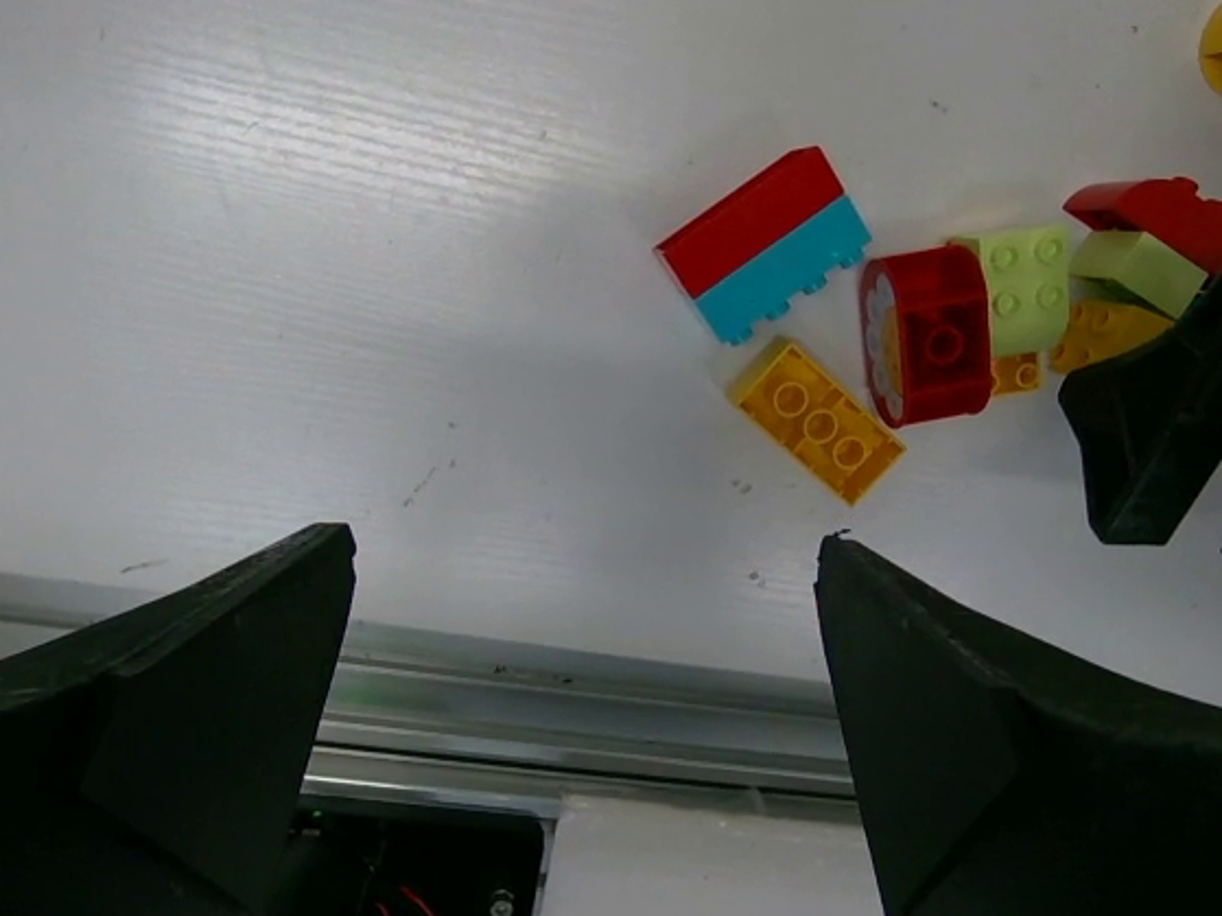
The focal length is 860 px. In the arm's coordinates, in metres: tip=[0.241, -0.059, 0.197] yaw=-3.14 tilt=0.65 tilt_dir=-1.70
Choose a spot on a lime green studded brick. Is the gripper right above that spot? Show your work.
Lime green studded brick: at (1024, 261)
Going straight down, the gripper lands at: (552, 383)
Offset right in the picture ~ 0.162 m
Offset up in the picture ~ 0.048 m
Picture right, in the arm's axes = (cos(yaw), sin(yaw)) = (cos(-3.14), sin(-3.14)) = (-1.000, -0.002)
Picture up, in the arm's axes = (-sin(yaw), cos(yaw)) = (0.002, -1.000)
Move = offset right * picture right + offset up * picture up = 0.162 * (-1.000, -0.002) + 0.048 * (0.002, -1.000) = (-0.162, -0.048) m
Goal = tip + move = (0.241, -0.059) + (-0.162, -0.048) = (0.079, -0.107) m
Distance to move = sqrt((-0.162)**2 + (-0.048)**2) = 0.169 m
Lined up (within 0.02 m)? 0.169 >= 0.02, so no
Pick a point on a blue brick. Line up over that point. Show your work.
Blue brick: at (829, 239)
Going straight down, the gripper lands at: (552, 383)
Offset right in the picture ~ 0.094 m
Offset up in the picture ~ 0.054 m
Picture right, in the arm's axes = (cos(yaw), sin(yaw)) = (cos(-3.14), sin(-3.14)) = (-1.000, -0.002)
Picture up, in the arm's axes = (-sin(yaw), cos(yaw)) = (0.002, -1.000)
Move = offset right * picture right + offset up * picture up = 0.094 * (-1.000, -0.002) + 0.054 * (0.002, -1.000) = (-0.094, -0.054) m
Goal = tip + move = (0.241, -0.059) + (-0.094, -0.054) = (0.147, -0.113) m
Distance to move = sqrt((-0.094)**2 + (-0.054)**2) = 0.108 m
Lined up before moving (within 0.02 m)? 0.108 >= 0.02, so no
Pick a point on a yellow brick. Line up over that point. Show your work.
Yellow brick: at (785, 392)
Going straight down, the gripper lands at: (552, 383)
Offset right in the picture ~ 0.087 m
Offset up in the picture ~ -0.002 m
Picture right, in the arm's axes = (cos(yaw), sin(yaw)) = (cos(-3.14), sin(-3.14)) = (-1.000, -0.002)
Picture up, in the arm's axes = (-sin(yaw), cos(yaw)) = (0.002, -1.000)
Move = offset right * picture right + offset up * picture up = 0.087 * (-1.000, -0.002) + (-0.002) * (0.002, -1.000) = (-0.087, 0.002) m
Goal = tip + move = (0.241, -0.059) + (-0.087, 0.002) = (0.154, -0.057) m
Distance to move = sqrt((-0.087)**2 + 0.002**2) = 0.087 m
Lined up before moving (within 0.02 m)? 0.087 >= 0.02, so no
